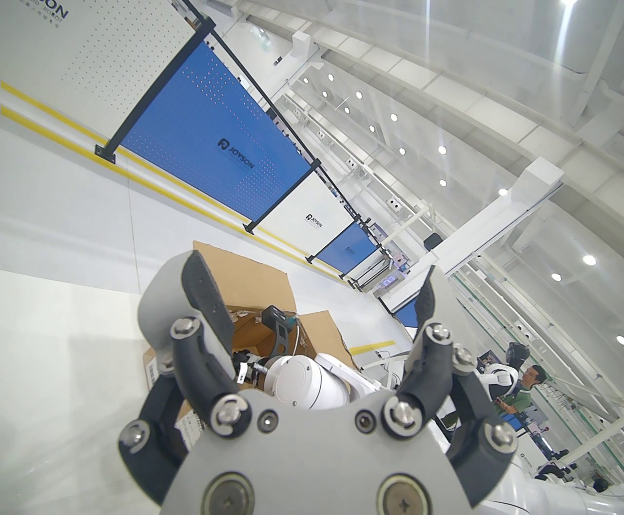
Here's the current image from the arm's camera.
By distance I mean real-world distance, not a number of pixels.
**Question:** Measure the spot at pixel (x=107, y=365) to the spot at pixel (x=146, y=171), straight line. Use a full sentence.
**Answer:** The vector from the spot at pixel (x=107, y=365) to the spot at pixel (x=146, y=171) has a length of 6.7 ft.

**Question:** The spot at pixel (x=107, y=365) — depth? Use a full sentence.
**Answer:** The z-distance from the camera to the spot at pixel (x=107, y=365) is 1.2 ft.

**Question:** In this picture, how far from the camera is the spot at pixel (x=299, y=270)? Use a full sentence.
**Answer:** From the lens, the spot at pixel (x=299, y=270) is about 11.3 ft away.

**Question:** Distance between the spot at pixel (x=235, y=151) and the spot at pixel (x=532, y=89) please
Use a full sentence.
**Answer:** Taking depth into account, the spot at pixel (x=235, y=151) and the spot at pixel (x=532, y=89) are 27.1 ft apart.

